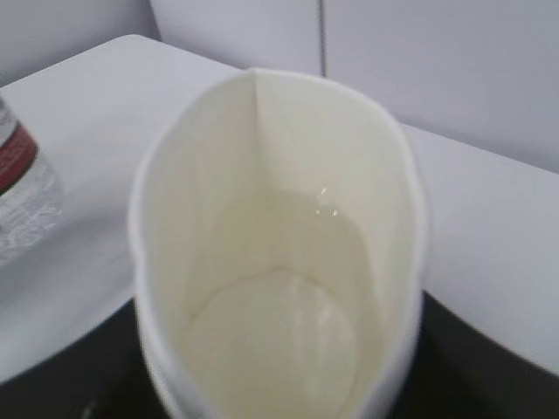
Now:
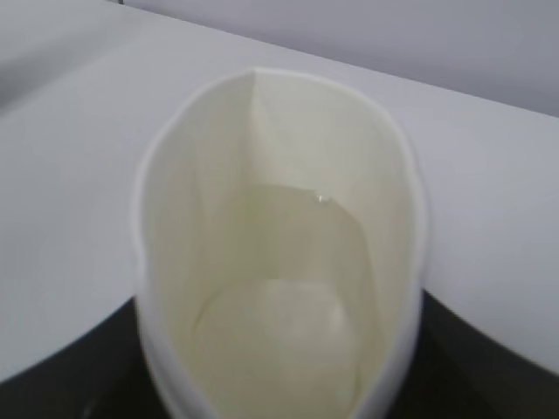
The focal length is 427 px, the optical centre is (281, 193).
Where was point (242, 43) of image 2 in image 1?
[444, 149]
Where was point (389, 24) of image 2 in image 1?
out of view
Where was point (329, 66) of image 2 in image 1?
[548, 183]
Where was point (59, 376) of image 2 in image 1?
on the gripper
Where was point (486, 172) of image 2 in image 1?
out of view
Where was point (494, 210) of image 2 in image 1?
out of view
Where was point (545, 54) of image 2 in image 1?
out of view
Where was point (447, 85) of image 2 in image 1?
out of view
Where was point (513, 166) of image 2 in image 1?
out of view
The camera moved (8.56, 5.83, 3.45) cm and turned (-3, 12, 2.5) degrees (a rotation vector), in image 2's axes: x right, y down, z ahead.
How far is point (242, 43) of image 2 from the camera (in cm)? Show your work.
Match in image 1: (444, 149)
Lens distortion: small
With the camera's turn undone = (444, 149) rotated by (3, -12, -2.5) degrees = (346, 124)
Disparity in x = 346 - 242 = 104 px
Pixels from centre = 346 - 281 = 65 px
Depth = (focal length * move right - pixels from centre * move ahead) / disparity = (427 * 8.56 - 65 * 3.45) / 104 = (3655.12 - 224.25) / 104 = 3430.87 / 104 = 33.0 cm
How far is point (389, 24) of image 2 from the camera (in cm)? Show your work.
Match in image 1: out of view, so can't triangulate
Depth ≈ 28.3 cm
